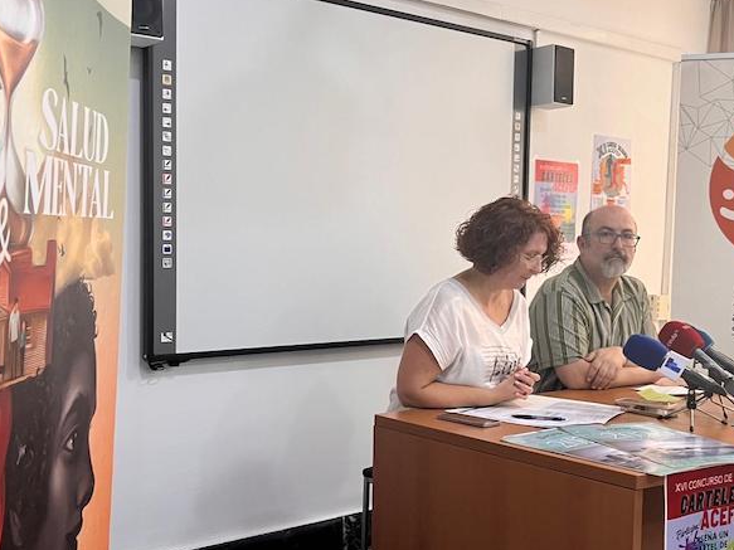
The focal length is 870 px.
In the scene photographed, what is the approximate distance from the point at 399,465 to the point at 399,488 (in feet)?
0.18

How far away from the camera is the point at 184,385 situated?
2895mm

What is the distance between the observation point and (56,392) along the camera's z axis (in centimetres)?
115

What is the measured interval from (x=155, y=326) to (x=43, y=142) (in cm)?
175

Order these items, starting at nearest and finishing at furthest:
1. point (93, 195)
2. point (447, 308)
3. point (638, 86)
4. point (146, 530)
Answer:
1. point (93, 195)
2. point (447, 308)
3. point (146, 530)
4. point (638, 86)

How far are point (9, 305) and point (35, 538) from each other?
0.32 meters

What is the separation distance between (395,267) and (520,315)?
38.9 inches

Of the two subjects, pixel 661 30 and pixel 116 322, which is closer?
pixel 116 322

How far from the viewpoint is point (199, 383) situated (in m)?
2.93

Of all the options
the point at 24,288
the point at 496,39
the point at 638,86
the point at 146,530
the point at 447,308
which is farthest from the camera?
the point at 638,86

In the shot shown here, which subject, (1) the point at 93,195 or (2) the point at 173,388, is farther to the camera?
(2) the point at 173,388

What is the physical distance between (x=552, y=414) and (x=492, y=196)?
5.83 ft

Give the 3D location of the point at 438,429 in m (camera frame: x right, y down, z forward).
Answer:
(0.16, 0.34, 1.92)

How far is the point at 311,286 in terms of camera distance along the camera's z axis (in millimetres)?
3174

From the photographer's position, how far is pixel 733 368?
211 cm

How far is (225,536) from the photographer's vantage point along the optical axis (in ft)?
9.96

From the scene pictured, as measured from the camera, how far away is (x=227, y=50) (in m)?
2.87

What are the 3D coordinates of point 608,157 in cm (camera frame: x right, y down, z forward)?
(116, -56, 424)

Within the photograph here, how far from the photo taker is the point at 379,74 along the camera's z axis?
331 cm

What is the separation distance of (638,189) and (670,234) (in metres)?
0.36

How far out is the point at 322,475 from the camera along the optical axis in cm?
330

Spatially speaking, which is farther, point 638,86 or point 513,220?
point 638,86

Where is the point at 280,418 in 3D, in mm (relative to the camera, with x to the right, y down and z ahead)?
(-319, 527, 3159)
